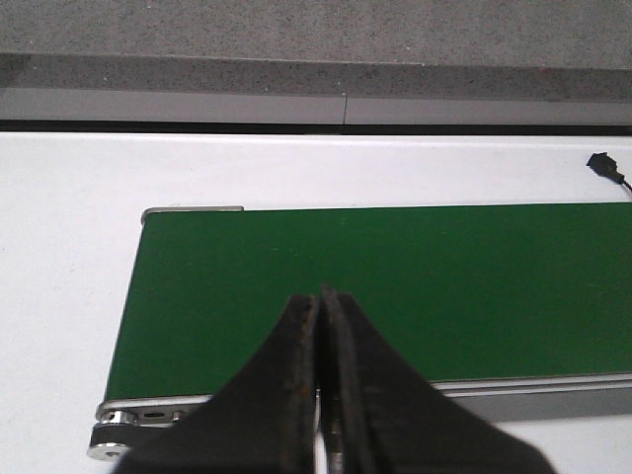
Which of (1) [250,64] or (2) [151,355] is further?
(1) [250,64]

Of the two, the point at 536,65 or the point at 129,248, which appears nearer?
the point at 129,248

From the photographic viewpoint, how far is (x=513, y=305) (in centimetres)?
34.0

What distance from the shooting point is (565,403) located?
337mm

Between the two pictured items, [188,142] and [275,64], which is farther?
[188,142]

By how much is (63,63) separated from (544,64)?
1.641 feet

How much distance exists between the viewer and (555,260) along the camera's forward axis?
37.1cm

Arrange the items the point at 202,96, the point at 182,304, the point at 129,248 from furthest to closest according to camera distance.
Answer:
the point at 202,96
the point at 129,248
the point at 182,304

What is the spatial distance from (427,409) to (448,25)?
1.911 feet

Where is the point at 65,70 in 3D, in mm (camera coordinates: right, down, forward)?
(-258, -148, 502)

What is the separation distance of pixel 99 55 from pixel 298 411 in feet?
1.674

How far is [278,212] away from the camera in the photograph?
39.2 centimetres

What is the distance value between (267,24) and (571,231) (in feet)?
1.256

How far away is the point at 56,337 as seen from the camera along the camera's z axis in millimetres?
381

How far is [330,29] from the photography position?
0.553 m

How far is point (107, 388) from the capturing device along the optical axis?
0.290 meters

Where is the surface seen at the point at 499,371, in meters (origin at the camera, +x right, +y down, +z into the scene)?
(0.115, 0.099, 0.307)

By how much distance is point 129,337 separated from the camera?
31.2 centimetres

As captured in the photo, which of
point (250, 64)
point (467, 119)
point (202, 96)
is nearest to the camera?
point (250, 64)

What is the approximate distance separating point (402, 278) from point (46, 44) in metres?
0.426

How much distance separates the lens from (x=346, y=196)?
1.672 ft

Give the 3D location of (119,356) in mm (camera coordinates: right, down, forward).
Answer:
(-122, 88, 302)

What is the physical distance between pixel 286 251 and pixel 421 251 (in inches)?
4.04
